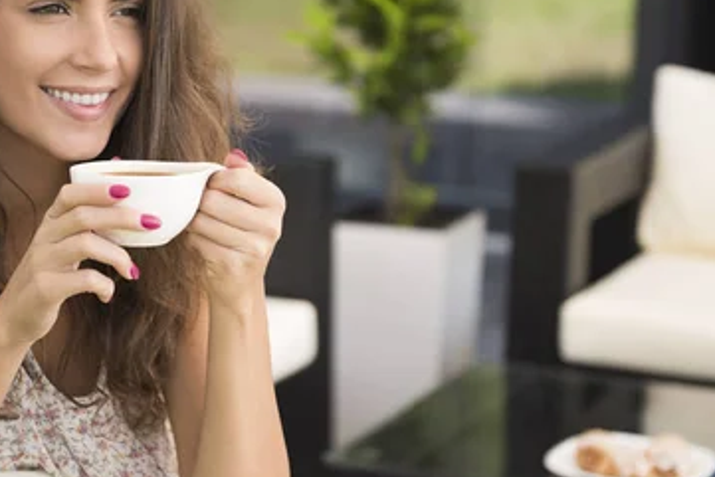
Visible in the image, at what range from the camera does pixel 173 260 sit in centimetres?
180

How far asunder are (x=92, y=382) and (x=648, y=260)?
253 centimetres

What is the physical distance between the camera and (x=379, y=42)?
4.42 metres

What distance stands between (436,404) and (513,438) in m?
0.24

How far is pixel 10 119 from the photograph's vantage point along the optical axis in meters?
1.67

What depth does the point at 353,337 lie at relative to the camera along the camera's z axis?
430cm

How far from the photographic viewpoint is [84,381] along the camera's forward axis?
185cm

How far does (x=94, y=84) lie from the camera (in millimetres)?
1641

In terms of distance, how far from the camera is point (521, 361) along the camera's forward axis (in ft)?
12.8

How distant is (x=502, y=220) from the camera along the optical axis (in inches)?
258

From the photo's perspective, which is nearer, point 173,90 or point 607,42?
point 173,90

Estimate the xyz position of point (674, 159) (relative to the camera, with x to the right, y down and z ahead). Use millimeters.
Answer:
(771, -193, 4241)

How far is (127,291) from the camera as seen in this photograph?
72.6 inches

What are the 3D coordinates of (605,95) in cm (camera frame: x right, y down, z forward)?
(90, -52, 635)

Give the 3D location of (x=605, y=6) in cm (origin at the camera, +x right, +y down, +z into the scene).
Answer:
(89, -84, 626)

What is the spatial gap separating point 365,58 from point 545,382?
122cm

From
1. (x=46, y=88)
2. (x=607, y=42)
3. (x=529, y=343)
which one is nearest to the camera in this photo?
(x=46, y=88)

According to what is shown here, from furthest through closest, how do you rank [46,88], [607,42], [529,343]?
[607,42], [529,343], [46,88]

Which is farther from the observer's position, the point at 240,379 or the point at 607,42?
the point at 607,42

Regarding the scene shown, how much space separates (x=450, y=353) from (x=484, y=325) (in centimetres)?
118

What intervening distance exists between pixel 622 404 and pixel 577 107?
331 centimetres

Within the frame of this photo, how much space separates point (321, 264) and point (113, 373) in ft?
6.34

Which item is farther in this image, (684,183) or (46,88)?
(684,183)
